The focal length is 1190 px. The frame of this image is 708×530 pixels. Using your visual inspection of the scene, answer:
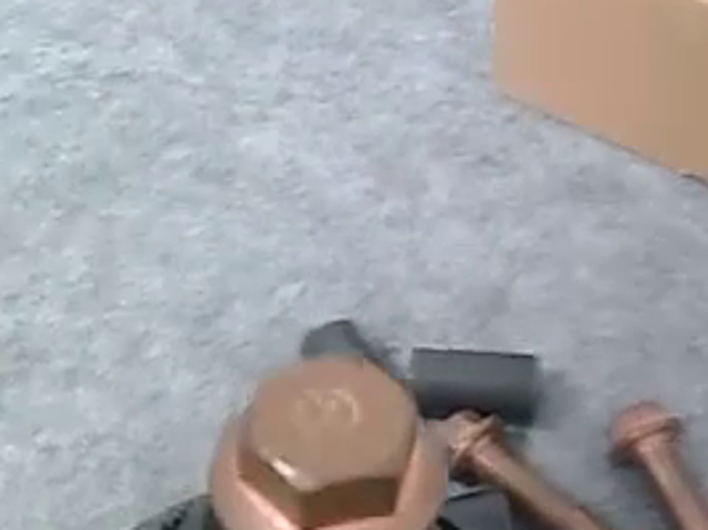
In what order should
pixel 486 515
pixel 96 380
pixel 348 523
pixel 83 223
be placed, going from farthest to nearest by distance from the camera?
pixel 83 223 → pixel 96 380 → pixel 486 515 → pixel 348 523

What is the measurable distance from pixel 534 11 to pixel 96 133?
0.145 meters

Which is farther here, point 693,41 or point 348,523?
point 693,41

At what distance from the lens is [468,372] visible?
30.8 cm

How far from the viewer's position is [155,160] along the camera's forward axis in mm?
383

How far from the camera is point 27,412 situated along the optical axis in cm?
33.5

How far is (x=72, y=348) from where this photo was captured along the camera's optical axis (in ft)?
1.135

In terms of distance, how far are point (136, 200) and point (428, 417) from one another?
0.121 meters

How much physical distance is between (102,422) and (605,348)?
141 mm

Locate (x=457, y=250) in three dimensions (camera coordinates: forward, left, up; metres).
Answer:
(0.350, -0.030, 0.004)

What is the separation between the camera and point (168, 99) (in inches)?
15.61

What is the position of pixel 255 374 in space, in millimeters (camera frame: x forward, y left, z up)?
(334, 27, -31)

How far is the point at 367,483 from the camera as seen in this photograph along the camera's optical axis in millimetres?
107

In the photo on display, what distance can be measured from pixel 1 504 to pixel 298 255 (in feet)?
0.357

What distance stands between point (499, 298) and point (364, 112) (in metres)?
0.084

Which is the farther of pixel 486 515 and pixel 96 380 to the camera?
pixel 96 380

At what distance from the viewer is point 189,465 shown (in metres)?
0.320

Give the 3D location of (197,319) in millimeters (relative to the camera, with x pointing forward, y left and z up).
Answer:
(346, 45, -16)

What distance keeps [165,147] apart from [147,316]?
64mm

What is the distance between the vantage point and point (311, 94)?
394 mm

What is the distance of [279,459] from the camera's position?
0.108m

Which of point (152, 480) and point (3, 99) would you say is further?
point (3, 99)

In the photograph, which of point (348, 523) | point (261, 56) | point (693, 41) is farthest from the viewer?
point (261, 56)
